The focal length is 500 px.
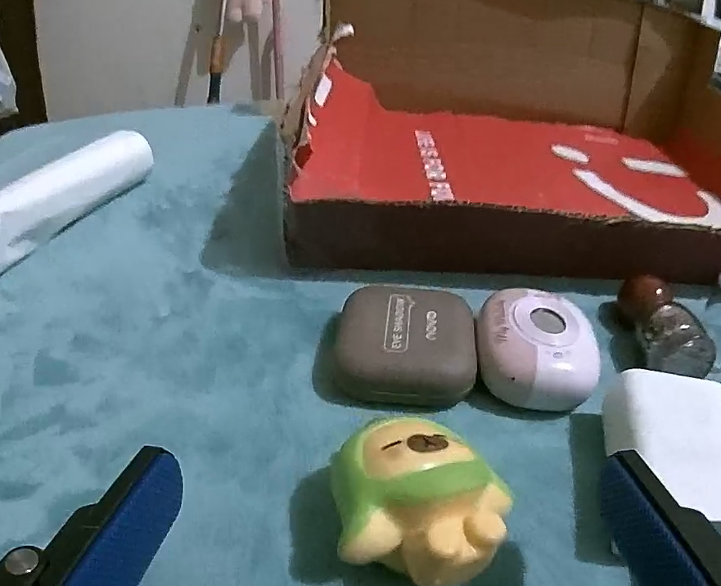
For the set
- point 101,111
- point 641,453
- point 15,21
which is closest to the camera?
point 641,453

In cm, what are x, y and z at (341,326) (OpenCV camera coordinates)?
(-0.7, 1.1, 17.6)

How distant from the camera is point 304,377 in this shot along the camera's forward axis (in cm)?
17.5

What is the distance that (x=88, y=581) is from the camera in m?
0.07

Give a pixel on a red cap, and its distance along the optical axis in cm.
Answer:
[642,298], 18.9 cm

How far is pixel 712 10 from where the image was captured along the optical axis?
1.13 meters

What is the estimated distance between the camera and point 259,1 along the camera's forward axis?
1101 millimetres

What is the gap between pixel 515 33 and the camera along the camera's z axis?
38.5 cm

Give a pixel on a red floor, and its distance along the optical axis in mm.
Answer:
[555,171], 335 mm

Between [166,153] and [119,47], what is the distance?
1.19 metres

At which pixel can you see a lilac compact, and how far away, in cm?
(538, 347), 15.8 cm

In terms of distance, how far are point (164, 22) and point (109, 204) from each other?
3.971 feet

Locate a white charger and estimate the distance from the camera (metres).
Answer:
(675, 443), 0.122 metres

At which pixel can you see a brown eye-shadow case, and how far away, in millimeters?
(403,344), 165 millimeters

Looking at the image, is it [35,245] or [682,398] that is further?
[35,245]

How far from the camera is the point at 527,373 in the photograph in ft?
0.51

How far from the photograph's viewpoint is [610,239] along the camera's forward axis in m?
0.20

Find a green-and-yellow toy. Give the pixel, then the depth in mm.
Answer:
(420, 498), 103 mm

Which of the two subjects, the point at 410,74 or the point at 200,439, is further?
the point at 410,74

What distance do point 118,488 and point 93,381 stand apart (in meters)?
0.10

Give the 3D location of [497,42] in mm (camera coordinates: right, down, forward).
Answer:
(117, -220, 392)

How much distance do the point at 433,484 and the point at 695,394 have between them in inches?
3.93

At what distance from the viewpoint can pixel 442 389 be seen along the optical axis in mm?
160
